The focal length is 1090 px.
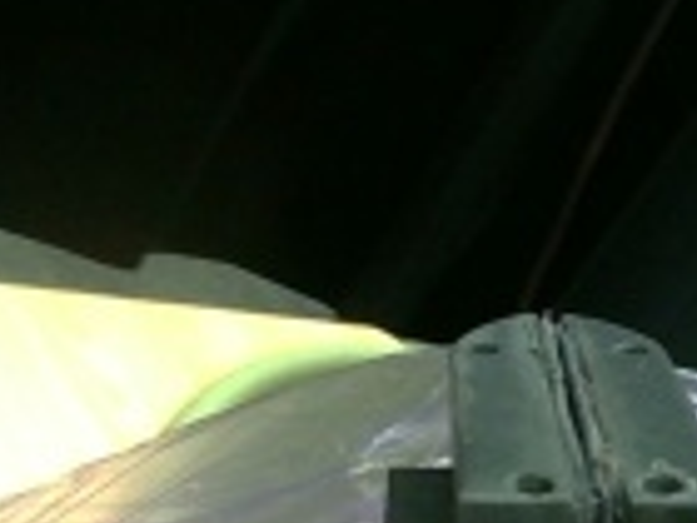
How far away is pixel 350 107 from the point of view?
154.4 cm

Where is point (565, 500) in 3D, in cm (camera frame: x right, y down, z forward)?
(1.6, 1.8, 7.8)

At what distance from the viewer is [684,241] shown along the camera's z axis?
164.7 centimetres

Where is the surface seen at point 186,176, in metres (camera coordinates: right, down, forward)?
(-0.216, -0.113, 1.523)

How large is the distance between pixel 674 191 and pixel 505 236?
27.2 centimetres

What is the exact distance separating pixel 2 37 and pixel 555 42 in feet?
2.355

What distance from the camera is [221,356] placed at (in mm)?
624

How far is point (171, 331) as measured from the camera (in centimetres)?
62.2

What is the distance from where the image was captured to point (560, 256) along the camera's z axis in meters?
1.727

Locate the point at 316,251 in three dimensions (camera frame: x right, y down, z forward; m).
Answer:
(-0.044, -0.013, 1.694)

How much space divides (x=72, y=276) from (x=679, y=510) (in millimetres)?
1475

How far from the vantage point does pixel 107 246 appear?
1.550 metres

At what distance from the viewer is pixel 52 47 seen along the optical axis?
52.33 inches

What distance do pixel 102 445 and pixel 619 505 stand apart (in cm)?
45.6

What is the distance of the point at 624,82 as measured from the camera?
61.45 inches

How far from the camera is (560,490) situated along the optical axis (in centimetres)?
8.0
